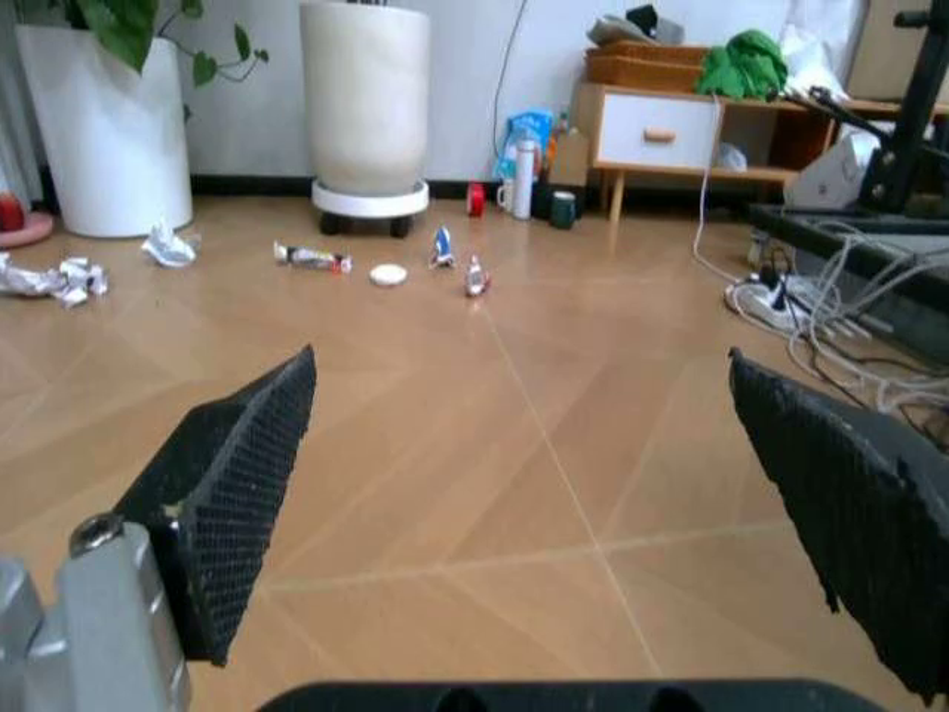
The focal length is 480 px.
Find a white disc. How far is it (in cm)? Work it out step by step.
Location: (389, 275)
Edges: (369, 275), (407, 275)
Apparent size = 407 - 369 = 38 px
Physical size ≈ 9.3 cm
Distance = focal length × physical size / apparent size = 480 × 9.3 / 38 = 117.5 cm
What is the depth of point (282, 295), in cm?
111.9
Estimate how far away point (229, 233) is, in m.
1.452
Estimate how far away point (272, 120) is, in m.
1.786
